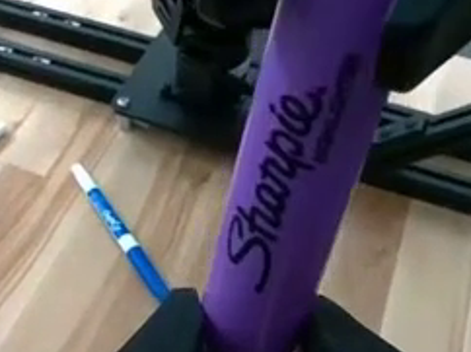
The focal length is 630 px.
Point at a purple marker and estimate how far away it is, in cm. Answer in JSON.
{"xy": [318, 104], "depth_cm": 7.7}
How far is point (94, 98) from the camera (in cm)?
52.7
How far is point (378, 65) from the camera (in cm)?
7.3
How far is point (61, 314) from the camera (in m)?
0.408
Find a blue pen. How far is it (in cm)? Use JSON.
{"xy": [109, 218], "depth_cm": 44.4}
